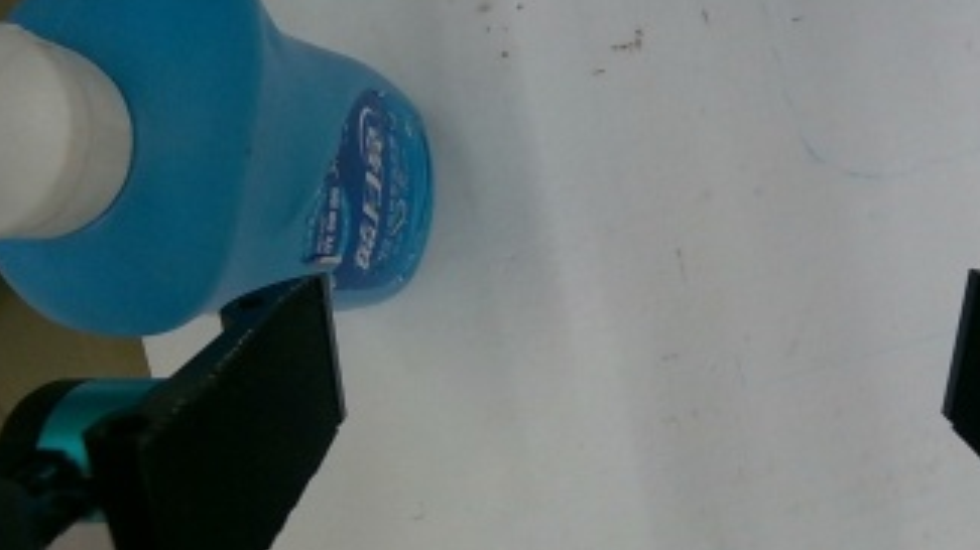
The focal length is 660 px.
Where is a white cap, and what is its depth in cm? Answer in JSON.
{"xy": [31, 119], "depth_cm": 9.7}
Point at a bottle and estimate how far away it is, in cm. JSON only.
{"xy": [182, 158], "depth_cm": 12.0}
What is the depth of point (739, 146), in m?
0.282
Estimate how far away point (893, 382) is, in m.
0.282
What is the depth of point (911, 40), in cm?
27.9
